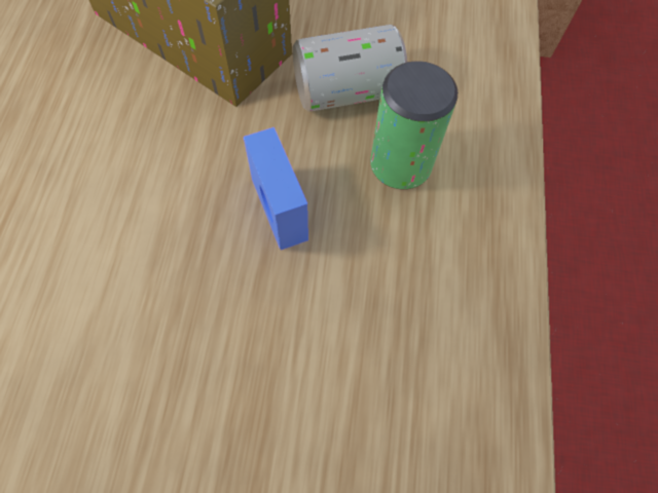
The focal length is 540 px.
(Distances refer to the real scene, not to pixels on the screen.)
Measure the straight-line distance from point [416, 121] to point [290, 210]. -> 13.1 cm
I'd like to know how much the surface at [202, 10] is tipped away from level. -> 90°
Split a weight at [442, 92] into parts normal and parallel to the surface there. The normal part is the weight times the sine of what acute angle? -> 90°
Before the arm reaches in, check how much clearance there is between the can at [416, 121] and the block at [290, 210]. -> 9.1 cm
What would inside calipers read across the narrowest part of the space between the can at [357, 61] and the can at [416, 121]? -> 3.7 cm
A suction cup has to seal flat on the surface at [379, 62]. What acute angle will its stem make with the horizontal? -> 51°
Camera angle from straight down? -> 24°
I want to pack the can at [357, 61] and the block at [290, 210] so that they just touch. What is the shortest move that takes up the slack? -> 6.8 cm
